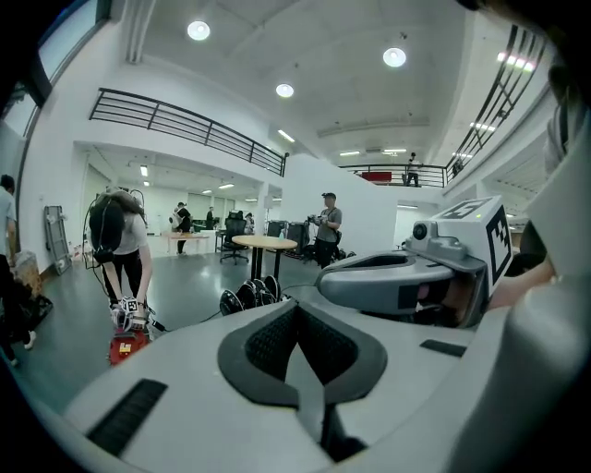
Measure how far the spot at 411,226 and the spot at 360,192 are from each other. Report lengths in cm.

311.3 cm

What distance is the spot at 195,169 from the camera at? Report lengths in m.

3.378 m

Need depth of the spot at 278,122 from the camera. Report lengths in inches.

187.7 in

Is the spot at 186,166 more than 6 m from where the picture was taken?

no

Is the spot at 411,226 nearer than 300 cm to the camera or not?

no

